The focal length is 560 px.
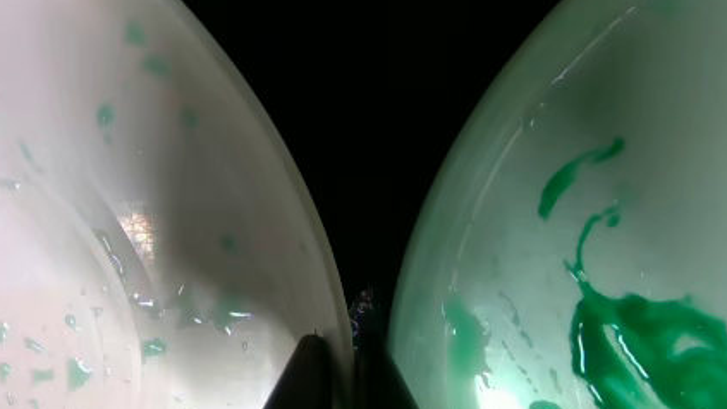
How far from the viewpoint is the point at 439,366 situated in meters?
0.107

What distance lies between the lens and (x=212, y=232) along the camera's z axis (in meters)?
0.099

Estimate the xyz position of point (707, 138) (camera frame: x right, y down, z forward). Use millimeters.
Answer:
(57, -11, 95)

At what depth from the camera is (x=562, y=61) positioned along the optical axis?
9.0 centimetres

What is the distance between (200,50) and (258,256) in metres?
0.037

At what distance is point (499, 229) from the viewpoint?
9.9 centimetres

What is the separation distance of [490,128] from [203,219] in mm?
52

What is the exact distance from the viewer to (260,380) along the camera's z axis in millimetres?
106

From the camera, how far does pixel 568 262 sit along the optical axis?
0.104 metres

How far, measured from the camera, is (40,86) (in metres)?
0.089

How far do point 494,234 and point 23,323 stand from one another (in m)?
0.088

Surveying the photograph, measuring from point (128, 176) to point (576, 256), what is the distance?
0.081 m

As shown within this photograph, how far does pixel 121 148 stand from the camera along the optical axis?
0.094 metres

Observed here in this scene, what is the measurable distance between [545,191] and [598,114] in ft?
0.051

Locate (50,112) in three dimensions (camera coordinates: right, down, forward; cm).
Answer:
(-5.3, -1.6, 9.1)

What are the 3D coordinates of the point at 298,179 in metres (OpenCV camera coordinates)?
(-0.012, -0.005, 0.099)

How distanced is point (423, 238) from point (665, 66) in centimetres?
4.8

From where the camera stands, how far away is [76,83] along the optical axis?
0.090 meters
